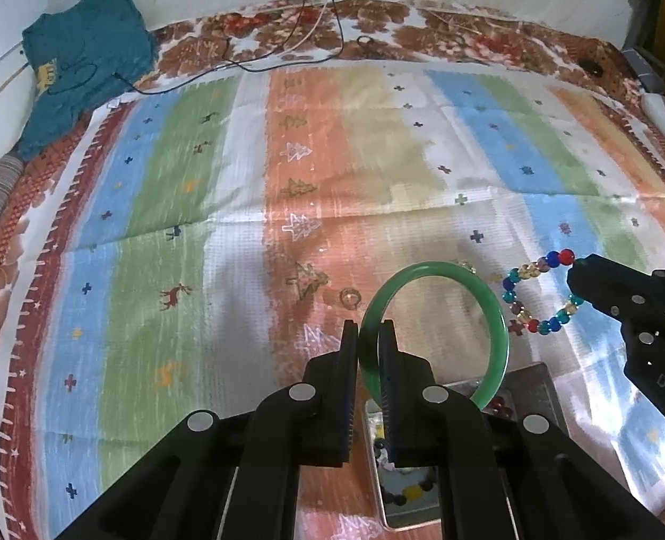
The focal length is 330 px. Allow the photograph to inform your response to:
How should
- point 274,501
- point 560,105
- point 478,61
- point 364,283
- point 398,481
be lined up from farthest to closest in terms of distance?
point 478,61 → point 560,105 → point 364,283 → point 398,481 → point 274,501

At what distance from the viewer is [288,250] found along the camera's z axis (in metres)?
0.33

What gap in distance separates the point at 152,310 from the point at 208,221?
118 mm

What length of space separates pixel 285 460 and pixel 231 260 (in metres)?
0.29

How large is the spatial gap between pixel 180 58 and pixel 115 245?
56.3 centimetres

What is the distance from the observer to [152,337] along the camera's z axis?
279 mm

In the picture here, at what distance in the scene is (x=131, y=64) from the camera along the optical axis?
0.57 meters

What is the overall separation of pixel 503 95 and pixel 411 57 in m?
0.23

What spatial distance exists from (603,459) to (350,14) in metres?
1.02

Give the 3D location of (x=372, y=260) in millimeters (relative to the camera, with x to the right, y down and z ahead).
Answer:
(40, -9, 329)

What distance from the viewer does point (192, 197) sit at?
375 millimetres

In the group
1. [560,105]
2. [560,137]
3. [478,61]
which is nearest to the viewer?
[560,137]

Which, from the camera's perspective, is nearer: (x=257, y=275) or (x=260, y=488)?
(x=260, y=488)

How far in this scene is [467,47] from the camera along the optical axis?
649 millimetres

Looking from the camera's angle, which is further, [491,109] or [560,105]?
[560,105]

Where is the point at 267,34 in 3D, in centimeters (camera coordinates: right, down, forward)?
(-17.8, -57.6, 64.4)

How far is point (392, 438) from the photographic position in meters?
0.07

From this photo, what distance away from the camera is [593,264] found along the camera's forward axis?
13.1 centimetres

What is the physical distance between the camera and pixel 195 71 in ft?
1.91

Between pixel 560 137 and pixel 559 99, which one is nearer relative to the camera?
pixel 560 137

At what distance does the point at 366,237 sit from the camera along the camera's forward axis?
34.3 cm

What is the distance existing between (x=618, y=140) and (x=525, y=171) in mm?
409

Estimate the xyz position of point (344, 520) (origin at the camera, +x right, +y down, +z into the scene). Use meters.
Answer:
(0.003, 0.190, 0.194)
